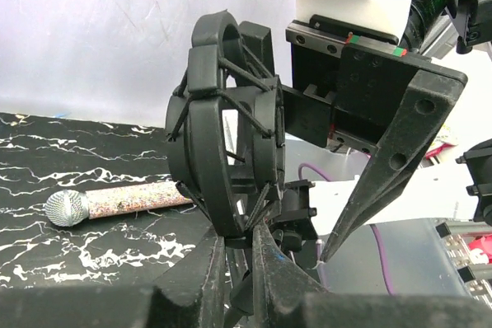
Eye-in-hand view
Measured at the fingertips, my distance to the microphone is 35.8 cm.
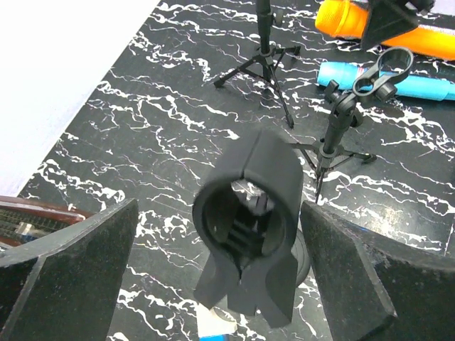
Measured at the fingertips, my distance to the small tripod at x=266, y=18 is 34.4 cm.
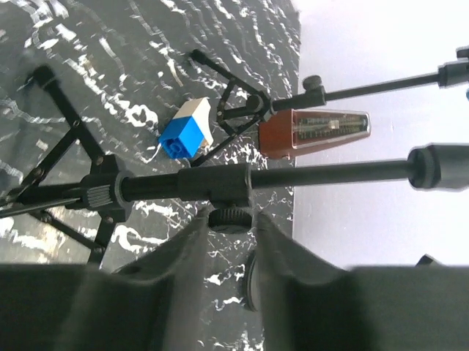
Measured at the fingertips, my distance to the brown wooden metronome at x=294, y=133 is 43.2 cm.
